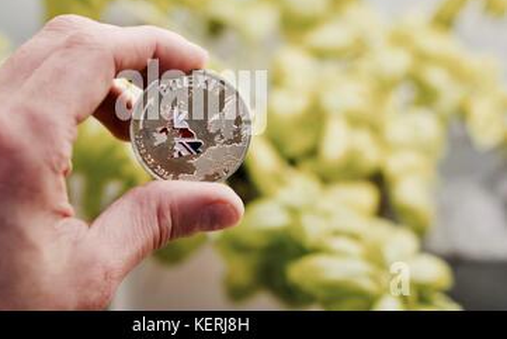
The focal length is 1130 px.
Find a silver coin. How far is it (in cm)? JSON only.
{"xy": [191, 128], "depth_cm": 37.8}
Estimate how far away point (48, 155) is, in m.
0.339
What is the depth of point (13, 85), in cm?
35.0
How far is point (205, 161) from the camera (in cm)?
38.1
